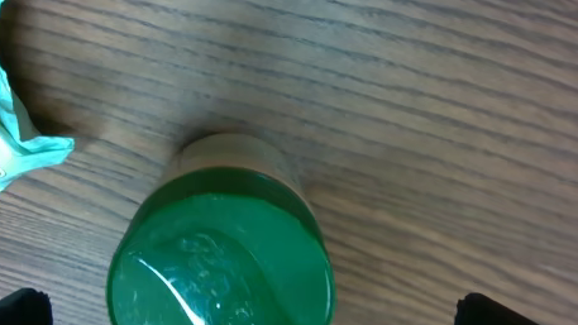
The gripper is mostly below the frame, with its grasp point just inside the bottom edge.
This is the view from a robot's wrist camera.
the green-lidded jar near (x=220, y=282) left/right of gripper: left
